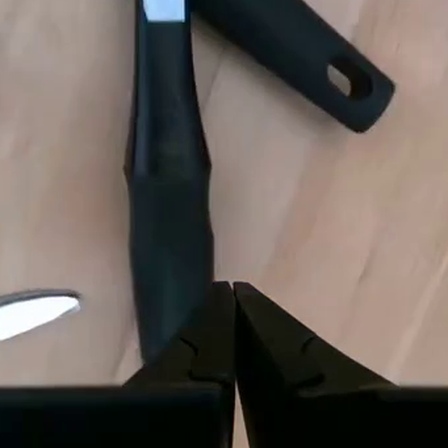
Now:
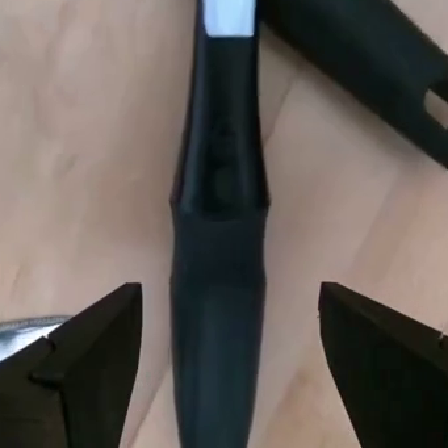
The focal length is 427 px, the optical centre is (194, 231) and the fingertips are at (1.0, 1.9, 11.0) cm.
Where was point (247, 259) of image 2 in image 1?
[195, 214]
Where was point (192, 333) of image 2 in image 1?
[152, 287]
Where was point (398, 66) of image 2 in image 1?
[304, 44]
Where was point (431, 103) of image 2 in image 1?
[333, 75]
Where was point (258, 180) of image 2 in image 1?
[199, 143]
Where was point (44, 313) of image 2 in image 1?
[11, 291]
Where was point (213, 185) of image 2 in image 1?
[162, 150]
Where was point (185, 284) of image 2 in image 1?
[142, 243]
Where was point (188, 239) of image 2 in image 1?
[143, 201]
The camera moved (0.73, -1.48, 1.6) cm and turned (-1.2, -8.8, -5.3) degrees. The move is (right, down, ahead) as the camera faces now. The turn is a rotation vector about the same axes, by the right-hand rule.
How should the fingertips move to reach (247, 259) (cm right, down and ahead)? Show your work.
In image 1: (195, 214)
Lens distortion: small
Without the rotation = (195, 214) rotated by (1.2, 8.8, 5.3) degrees = (263, 208)
Shift in y = 208 − 259 = -51 px
Pixels from centre = 208 − 231 = -23 px
Depth = (focal length × move down − pixels from centre × move ahead) ÷ shift = (427 × (-1.48) − (-23) × 1.6) ÷ (-51) = (-631.96 − (-36.8)) ÷ (-51) = -595.16 ÷ (-51) = 11.7 cm
Right of the camera = (x − centre x) × depth ÷ focal length = (247 − 194) × 11.7 ÷ 427 = 1.5 cm
Down from the camera = (y − centre y) × depth ÷ focal length = (259 − 231) × 11.7 ÷ 427 = 0.8 cm
Offset = (right, down, depth) − fingertips = (1.5, 0.8, 11.7) − (1.0, 1.9, 11.0) = (0.5, -1.1, 0.7) cm
Would closing now pinch that exact spot? maybe
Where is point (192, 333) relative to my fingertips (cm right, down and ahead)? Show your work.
In image 1: (152, 287)
Lens distortion: small
Without the rotation = (152, 287) rotated by (1.2, 8.8, 5.3) degrees = (213, 277)
Shift in y = 277 − 333 = -56 px
Pixels from centre = 277 − 231 = 46 px
Depth = (focal length × move down − pixels from centre × move ahead) ÷ shift = (427 × (-1.48) − 46 × 1.6) ÷ (-56) = (-631.96 − 73.6) ÷ (-56) = -705.56 ÷ (-56) = 12.6 cm
Right of the camera = (x − centre x) × depth ÷ focal length = (192 − 194) × 12.6 ÷ 427 = -0.1 cm
Down from the camera = (y − centre y) × depth ÷ focal length = (333 − 231) × 12.6 ÷ 427 = 3.0 cm
Offset = (right, down, depth) − fingertips = (-0.1, 3.0, 12.6) − (1.0, 1.9, 11.0) = (-1.1, 1.1, 1.6) cm
Would closing now pinch that exact spot? maybe
